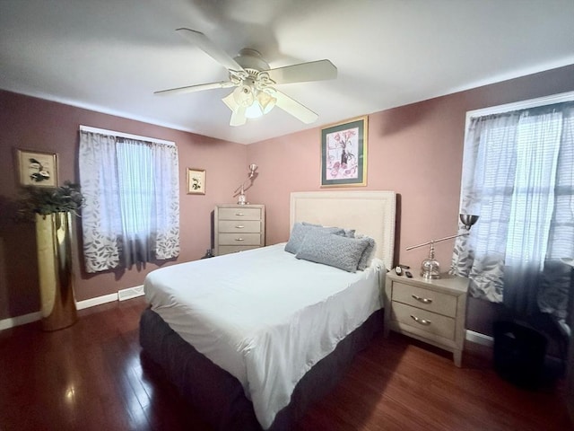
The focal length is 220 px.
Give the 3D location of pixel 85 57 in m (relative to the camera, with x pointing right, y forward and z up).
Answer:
(-1.44, 1.56, 1.13)

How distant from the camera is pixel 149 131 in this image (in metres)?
2.88

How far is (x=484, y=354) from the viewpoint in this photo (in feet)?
6.02

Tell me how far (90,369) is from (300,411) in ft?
5.24

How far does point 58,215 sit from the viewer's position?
2.11 m

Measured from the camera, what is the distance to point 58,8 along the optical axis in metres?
1.16

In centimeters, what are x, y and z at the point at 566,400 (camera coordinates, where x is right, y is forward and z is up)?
(174, 136, -115)

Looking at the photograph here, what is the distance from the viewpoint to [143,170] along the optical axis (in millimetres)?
2803

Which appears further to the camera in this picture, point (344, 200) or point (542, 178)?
point (344, 200)

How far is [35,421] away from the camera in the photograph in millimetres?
1243

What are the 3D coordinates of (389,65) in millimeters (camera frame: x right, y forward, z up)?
(768, 1637, 1117)

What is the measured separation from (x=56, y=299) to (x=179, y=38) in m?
2.58

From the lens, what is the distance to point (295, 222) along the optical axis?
3.15 m

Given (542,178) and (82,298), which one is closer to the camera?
(542,178)

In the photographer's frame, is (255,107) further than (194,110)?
No

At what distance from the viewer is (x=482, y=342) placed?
1935 mm

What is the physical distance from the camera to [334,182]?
9.35ft

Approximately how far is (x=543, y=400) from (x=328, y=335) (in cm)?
146

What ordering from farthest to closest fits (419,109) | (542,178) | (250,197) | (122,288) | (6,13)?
(250,197)
(122,288)
(419,109)
(542,178)
(6,13)

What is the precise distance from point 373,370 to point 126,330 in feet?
7.44

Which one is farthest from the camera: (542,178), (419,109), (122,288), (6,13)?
(122,288)

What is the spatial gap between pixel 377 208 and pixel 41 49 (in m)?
2.99

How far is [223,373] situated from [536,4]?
8.05 feet
